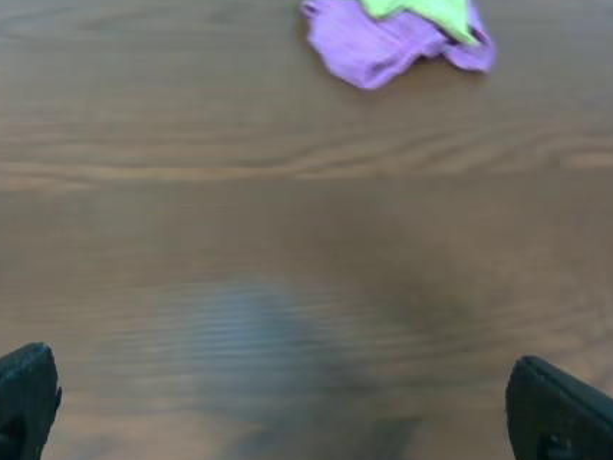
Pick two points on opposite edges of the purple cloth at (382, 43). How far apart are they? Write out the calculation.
Actual span: about 18.7 cm
Edge pixels: (310, 43), (493, 43)
Span in the image = 493 - 310 = 183 px
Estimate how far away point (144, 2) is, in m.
0.537
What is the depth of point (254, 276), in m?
0.302
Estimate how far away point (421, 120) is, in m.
0.413
